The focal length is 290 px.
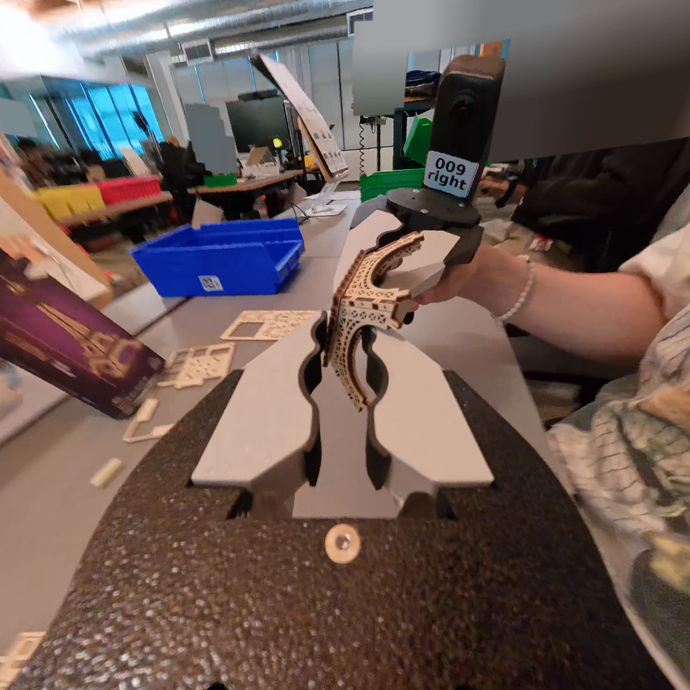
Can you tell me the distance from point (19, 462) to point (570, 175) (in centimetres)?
129.0

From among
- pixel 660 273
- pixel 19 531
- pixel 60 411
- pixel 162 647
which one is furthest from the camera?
pixel 60 411

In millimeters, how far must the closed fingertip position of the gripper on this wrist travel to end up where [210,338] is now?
378

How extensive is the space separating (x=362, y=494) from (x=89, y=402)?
1.003 ft

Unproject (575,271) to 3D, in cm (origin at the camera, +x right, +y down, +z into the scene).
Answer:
(74.0, -23.6, 92.9)

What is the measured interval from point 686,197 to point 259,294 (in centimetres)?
75.6

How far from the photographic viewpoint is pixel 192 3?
171.06 inches

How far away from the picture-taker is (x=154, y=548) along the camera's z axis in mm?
53

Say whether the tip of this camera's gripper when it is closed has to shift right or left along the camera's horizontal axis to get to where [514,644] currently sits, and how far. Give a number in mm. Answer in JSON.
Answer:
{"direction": "right", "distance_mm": 23}

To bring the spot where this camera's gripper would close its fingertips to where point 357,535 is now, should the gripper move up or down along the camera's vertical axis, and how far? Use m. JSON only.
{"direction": "down", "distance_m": 0.048}

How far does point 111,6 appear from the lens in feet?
14.231

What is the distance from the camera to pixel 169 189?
3243 mm

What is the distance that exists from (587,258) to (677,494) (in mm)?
942

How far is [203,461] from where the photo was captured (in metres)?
0.067

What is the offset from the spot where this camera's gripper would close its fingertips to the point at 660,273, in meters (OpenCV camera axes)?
(0.295, -0.053, 0.118)

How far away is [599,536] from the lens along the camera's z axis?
8.76 inches

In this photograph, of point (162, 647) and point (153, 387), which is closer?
point (162, 647)

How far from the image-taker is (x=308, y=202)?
4.866ft

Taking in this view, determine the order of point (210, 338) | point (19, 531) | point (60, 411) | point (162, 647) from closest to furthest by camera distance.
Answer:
point (162, 647)
point (19, 531)
point (60, 411)
point (210, 338)

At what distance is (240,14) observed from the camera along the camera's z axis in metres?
4.688

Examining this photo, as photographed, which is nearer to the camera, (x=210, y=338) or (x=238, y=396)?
(x=238, y=396)

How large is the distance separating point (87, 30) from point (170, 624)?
784.6cm

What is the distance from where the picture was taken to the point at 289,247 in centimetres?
70.3

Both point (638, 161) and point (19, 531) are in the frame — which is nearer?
point (19, 531)

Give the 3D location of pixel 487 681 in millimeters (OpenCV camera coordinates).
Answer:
(18, 43, 37)

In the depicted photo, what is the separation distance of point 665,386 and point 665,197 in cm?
83.5

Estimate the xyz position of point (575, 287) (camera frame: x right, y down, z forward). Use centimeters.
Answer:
(23.4, -5.8, 29.4)
